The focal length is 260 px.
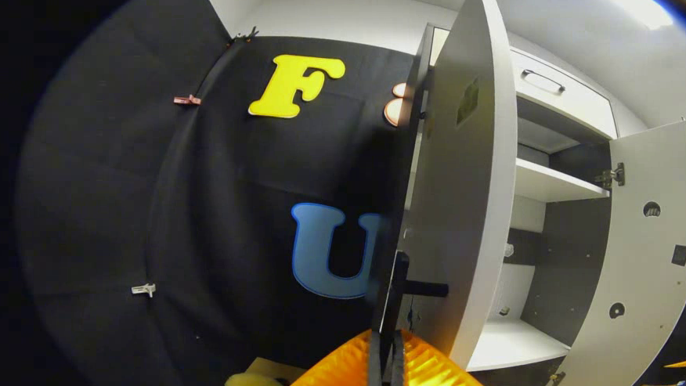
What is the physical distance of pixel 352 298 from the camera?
0.69 m

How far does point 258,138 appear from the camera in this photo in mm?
736

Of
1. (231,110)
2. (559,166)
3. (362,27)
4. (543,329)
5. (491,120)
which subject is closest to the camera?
(491,120)

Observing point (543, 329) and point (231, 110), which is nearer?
point (543, 329)

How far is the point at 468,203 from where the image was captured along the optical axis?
0.424 feet

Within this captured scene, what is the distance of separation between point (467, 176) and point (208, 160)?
2.526 feet

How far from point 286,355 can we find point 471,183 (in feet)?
2.78

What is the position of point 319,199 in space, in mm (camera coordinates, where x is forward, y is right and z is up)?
(723, -67, -20)

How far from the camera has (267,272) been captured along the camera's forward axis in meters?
0.69

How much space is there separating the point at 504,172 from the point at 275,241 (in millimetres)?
680

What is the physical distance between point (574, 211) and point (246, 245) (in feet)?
3.03

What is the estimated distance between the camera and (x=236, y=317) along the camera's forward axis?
663 millimetres

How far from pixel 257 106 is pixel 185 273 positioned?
2.115ft

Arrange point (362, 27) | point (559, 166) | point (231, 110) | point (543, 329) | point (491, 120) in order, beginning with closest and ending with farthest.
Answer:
point (491, 120)
point (543, 329)
point (559, 166)
point (231, 110)
point (362, 27)

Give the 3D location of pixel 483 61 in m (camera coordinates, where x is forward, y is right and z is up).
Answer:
(0.128, 0.089, 0.105)

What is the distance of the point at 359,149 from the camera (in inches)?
29.54

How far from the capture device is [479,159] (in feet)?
0.40

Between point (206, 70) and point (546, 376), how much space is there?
149.5 cm

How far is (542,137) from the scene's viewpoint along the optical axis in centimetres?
49.8

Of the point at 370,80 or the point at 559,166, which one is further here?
the point at 370,80

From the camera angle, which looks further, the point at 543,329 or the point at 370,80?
the point at 370,80

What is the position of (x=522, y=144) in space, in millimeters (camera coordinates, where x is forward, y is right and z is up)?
(592, 520, 180)

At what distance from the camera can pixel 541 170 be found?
14.19 inches
